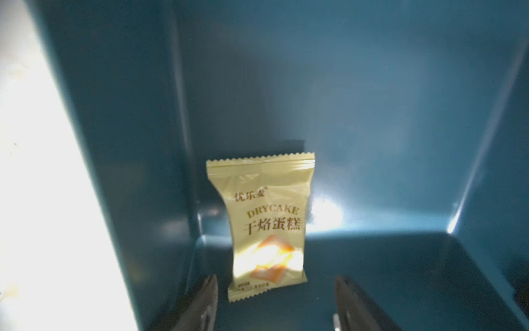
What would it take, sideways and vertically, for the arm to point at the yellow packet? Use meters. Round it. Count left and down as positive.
0.00, -0.03
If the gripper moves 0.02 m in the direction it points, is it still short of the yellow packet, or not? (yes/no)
yes
